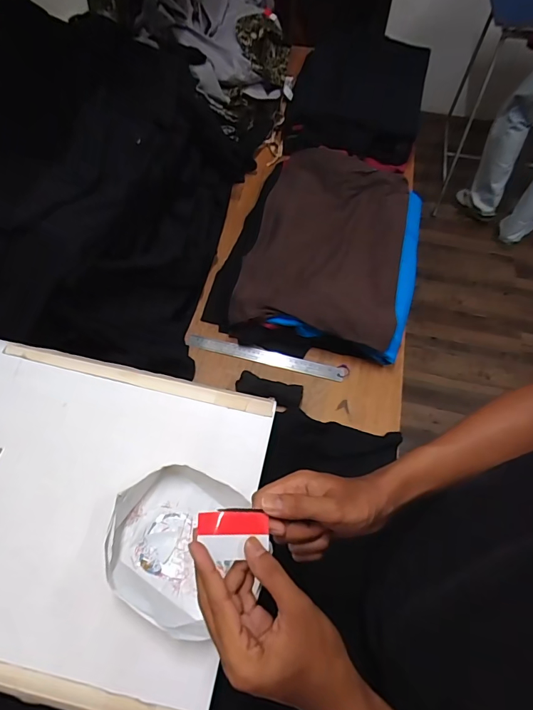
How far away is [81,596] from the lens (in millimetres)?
482

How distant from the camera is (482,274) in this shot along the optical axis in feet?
6.28

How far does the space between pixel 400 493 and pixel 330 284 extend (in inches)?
20.25

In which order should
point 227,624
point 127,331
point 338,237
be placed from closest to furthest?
point 227,624 < point 127,331 < point 338,237

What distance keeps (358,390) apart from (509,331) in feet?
4.54

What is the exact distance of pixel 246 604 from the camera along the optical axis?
339 millimetres

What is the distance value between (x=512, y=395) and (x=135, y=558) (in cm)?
47.7

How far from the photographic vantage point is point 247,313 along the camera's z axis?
778mm

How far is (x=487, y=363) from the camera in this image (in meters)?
1.72

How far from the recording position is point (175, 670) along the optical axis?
44.8 cm

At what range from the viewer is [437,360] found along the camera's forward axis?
1705 millimetres

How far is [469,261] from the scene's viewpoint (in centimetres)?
195.6

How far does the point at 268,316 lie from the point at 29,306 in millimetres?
409

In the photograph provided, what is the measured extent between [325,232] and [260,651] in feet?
2.62

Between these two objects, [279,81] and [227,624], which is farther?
[279,81]

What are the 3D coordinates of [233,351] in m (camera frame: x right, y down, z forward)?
(-0.068, -0.008, 0.822)

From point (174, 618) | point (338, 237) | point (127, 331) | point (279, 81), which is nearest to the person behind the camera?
point (174, 618)

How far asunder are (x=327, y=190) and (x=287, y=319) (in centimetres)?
38.4

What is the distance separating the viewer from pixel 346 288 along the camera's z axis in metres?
0.82

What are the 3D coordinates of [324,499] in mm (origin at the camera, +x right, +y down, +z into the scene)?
(52, 130, 359)

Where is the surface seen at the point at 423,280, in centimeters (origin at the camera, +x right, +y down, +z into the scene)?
(72.9, -34.5, 185.2)

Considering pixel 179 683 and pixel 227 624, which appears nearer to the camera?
pixel 227 624

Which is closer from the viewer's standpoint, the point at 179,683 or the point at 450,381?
the point at 179,683
